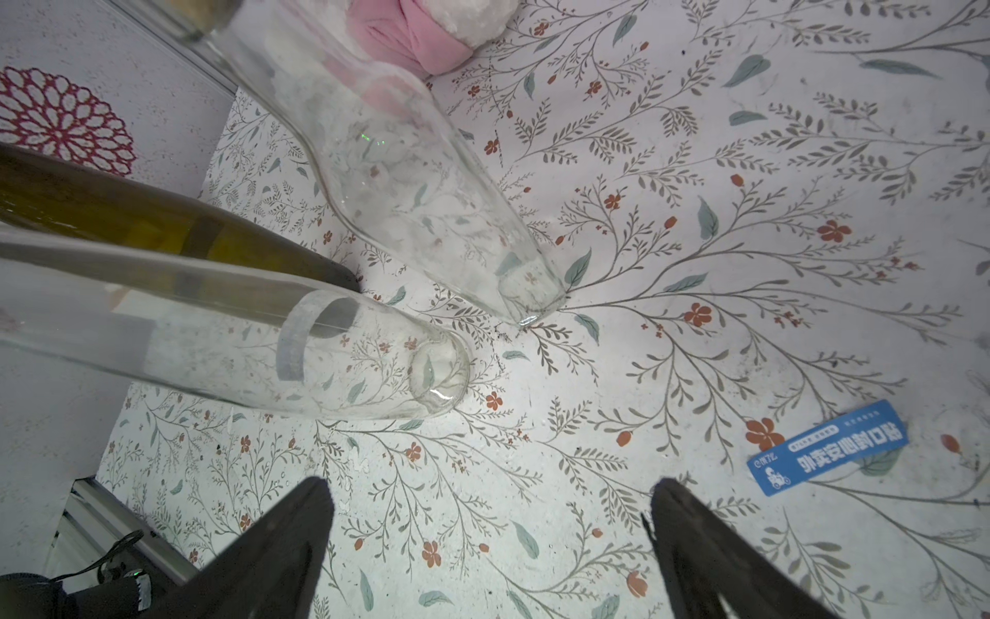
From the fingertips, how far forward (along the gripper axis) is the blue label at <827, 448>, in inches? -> 3.2 inches
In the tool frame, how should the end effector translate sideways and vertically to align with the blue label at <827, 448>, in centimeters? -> 19.1 centimeters to the right; 7.0 centimeters down
